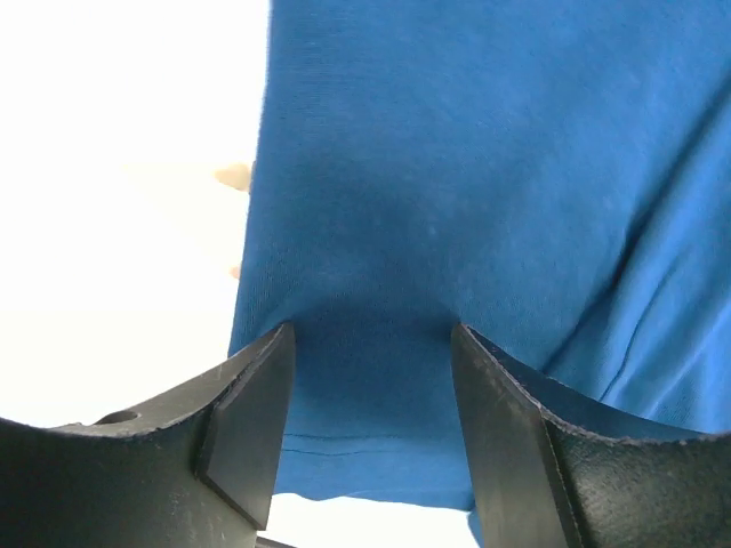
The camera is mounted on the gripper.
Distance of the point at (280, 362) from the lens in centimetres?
About 12.8 cm
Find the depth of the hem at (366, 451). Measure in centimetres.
About 17.4 cm
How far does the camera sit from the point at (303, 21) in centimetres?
About 11.3 cm
